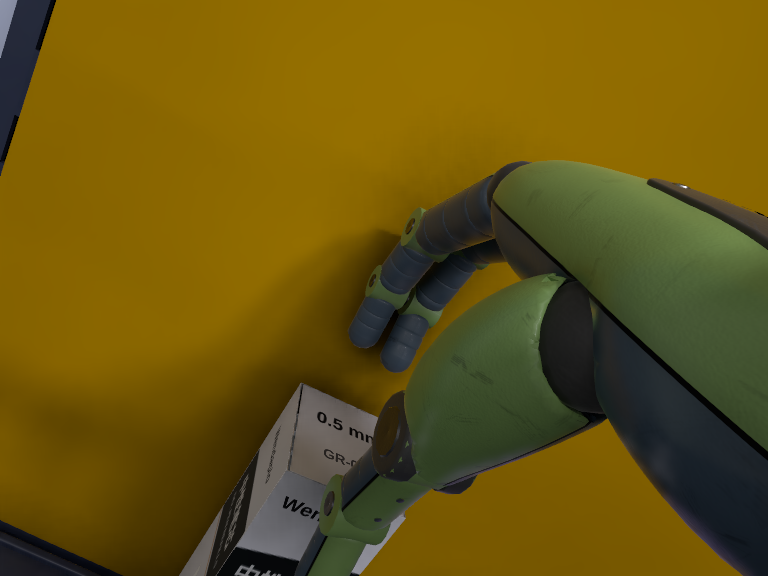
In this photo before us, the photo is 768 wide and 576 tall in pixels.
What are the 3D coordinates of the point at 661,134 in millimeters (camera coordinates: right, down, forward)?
(108, -60, 193)

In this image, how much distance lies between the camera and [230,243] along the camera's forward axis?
0.21 m

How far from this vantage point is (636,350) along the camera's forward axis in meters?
0.06

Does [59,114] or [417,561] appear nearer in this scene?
[59,114]

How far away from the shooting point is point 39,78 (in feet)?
0.64

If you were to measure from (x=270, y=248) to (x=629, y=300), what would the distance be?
0.17 metres

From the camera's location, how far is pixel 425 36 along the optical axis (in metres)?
0.18

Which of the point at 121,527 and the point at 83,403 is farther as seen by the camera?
the point at 121,527

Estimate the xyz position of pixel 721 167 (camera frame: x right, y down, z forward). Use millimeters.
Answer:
(133, -48, 197)

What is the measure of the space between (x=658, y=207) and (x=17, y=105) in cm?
23.6

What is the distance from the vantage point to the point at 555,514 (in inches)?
10.23

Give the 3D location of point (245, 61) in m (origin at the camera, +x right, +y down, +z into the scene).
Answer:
(-0.053, -0.087, 0.190)

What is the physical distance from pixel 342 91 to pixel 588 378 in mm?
155

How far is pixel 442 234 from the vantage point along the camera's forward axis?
6.24 inches

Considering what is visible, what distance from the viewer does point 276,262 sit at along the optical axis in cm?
21.8

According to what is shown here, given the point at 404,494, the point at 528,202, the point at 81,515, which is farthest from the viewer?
the point at 81,515

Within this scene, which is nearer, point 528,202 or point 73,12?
point 528,202

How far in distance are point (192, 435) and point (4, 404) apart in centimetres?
9.5

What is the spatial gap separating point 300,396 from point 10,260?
0.14 m

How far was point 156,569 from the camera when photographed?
28.4 centimetres

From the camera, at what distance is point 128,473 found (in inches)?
10.27

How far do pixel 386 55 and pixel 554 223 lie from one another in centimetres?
12.7

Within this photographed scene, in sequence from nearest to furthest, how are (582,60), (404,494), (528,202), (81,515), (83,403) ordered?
(528,202) < (404,494) < (582,60) < (83,403) < (81,515)
